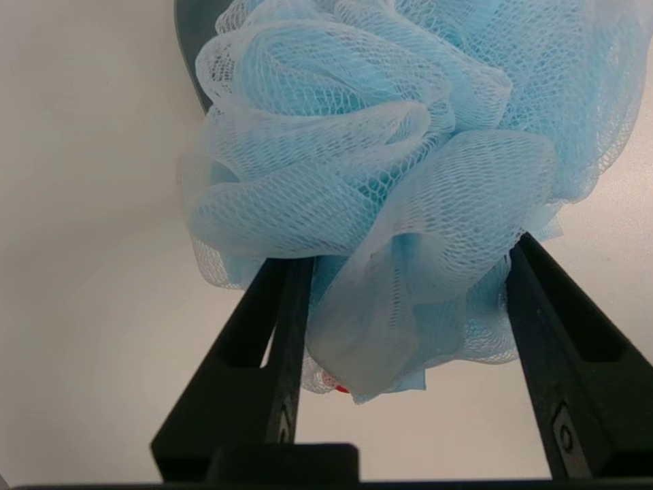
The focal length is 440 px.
point x=41, y=288 depth (centimeters) = 26.8
the dish at pixel x=193, y=35 depth estimate (centimeters) = 19.4
line length the dish at pixel x=193, y=35 to point x=13, y=448 (centimeters) = 29.5
